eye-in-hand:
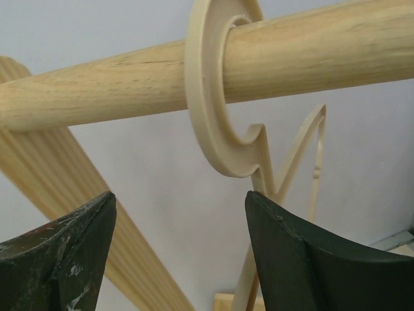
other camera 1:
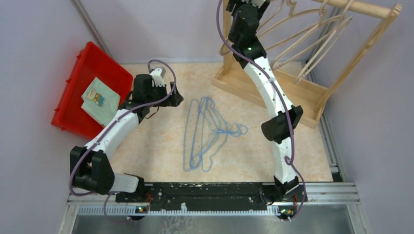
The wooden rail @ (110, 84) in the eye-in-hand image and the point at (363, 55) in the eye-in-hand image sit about 92 mm from each other.
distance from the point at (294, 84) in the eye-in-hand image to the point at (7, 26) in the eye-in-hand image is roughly 304 mm
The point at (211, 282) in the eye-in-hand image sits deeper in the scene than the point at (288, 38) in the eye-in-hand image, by 466 mm.
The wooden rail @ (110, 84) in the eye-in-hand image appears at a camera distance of 115 mm.
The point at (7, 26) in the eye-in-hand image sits 267 mm from the camera.
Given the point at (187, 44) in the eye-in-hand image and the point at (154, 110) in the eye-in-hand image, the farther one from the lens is the point at (154, 110) in the eye-in-hand image.
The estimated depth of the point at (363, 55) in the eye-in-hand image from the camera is 88 mm.
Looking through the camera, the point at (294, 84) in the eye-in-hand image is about 98 mm away.
